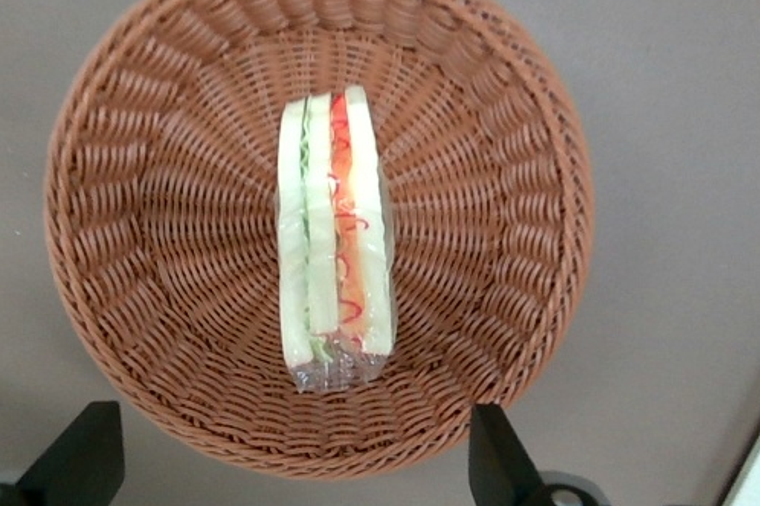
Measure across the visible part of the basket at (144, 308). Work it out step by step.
True size ≈ 29.1 cm
Opposite edges: (99, 364), (538, 50)
Size in pixels = √((538 - 99)² + (364 - 50)²) = 540 px
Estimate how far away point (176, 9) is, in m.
0.300
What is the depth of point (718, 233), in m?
0.363
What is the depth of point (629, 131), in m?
0.354
